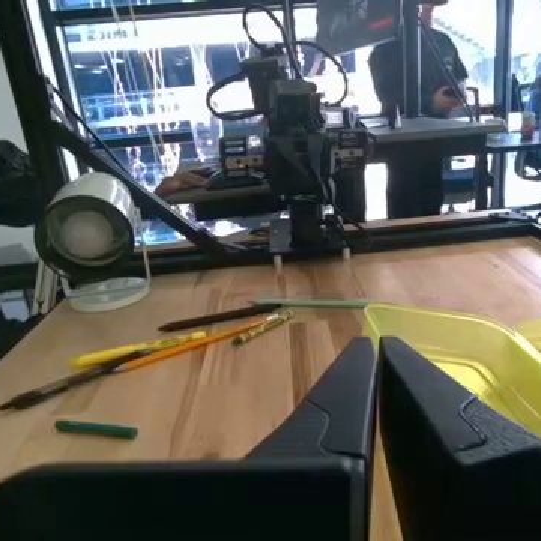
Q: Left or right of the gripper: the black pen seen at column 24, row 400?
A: Left.
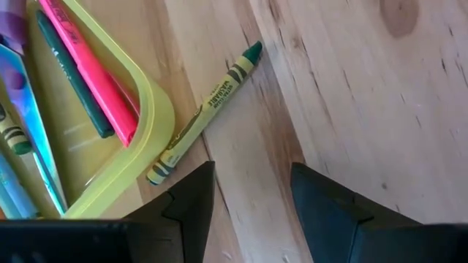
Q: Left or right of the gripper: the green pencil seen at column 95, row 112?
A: Left.
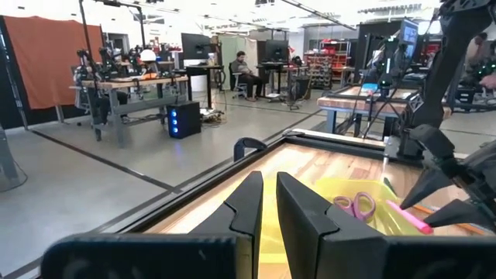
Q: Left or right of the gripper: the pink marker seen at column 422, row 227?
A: Right.
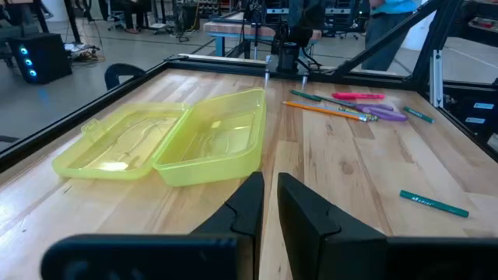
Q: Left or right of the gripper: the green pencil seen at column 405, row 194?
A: Right.
